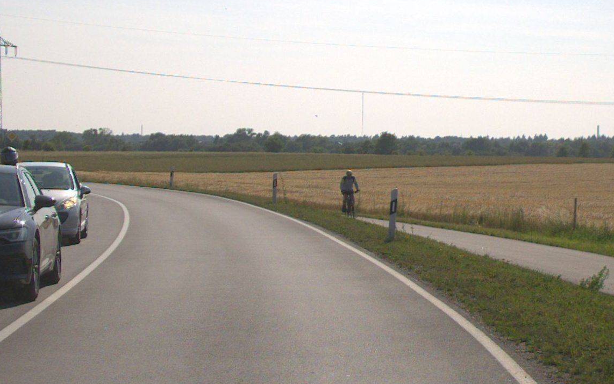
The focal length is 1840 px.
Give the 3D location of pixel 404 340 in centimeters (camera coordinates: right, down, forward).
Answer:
(81, 122, 1522)

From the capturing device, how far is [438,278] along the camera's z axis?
76.0 ft

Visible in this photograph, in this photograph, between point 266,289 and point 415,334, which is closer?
point 415,334

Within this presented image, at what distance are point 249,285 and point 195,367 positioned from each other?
804 cm

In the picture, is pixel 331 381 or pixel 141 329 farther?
pixel 141 329

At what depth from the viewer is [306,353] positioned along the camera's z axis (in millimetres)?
14236

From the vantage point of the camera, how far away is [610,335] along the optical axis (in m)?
15.4

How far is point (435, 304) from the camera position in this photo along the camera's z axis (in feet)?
62.0

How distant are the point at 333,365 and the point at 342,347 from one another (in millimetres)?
1316

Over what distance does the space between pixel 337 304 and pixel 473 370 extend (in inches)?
229

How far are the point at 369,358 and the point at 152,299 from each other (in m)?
5.95

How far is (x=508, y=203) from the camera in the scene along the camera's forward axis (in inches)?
2397

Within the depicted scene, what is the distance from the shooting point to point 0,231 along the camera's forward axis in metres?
18.9

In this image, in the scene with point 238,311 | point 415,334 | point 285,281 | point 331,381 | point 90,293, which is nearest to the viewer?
point 331,381

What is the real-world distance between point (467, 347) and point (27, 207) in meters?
6.40

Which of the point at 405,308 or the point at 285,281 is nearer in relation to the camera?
the point at 405,308

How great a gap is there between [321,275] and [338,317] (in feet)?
19.9

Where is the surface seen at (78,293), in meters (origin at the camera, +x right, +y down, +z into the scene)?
(-2.52, 1.11, 20.33)

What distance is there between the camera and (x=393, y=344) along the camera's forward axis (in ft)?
49.7

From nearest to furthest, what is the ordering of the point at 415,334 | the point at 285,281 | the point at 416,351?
1. the point at 416,351
2. the point at 415,334
3. the point at 285,281

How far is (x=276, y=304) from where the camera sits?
745 inches

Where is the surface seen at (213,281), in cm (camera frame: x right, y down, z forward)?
(-114, 108, 2243)

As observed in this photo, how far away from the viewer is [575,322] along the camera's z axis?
16.6m
